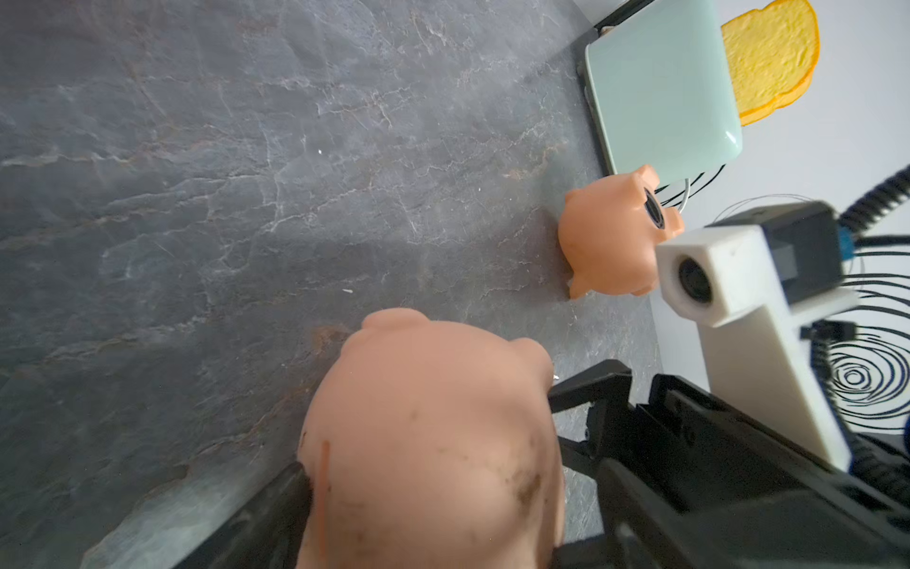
tool tip to the peach-tan piggy bank near (614, 222) along axis (cm) = 23
side shift to align with the peach-tan piggy bank near (614, 222) (cm) = right 15
